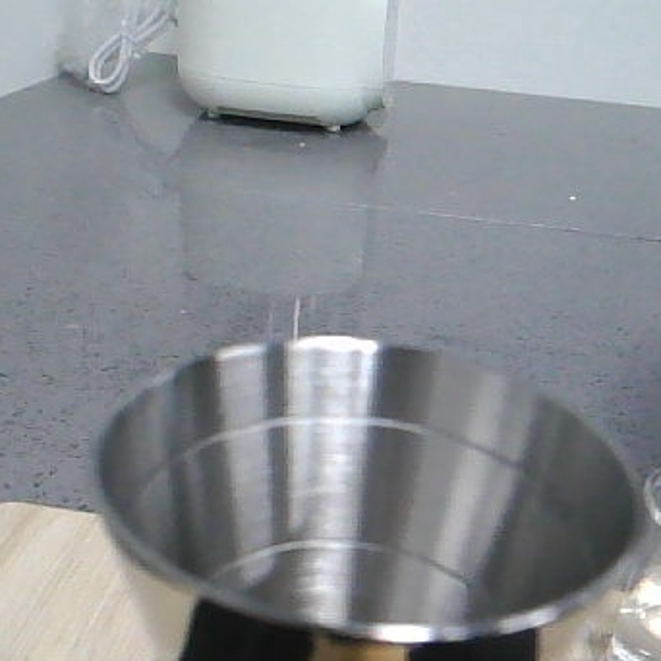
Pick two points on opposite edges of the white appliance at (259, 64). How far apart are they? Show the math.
Actual size: about 20.2 cm
Edge pixels: (178, 64), (387, 64)
Size in pixels = 387 - 178 = 209 px
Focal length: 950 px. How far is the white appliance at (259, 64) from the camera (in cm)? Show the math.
Distance from the camera = focal length * actual size / size in pixels = 950 * 20.2 / 209 = 91.8 cm
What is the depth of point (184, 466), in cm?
9.8
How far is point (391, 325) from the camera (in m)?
0.530
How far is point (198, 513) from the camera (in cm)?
10.1
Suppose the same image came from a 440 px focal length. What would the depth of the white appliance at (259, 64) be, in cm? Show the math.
Distance from the camera = focal length * actual size / size in pixels = 440 * 20.2 / 209 = 42.5 cm
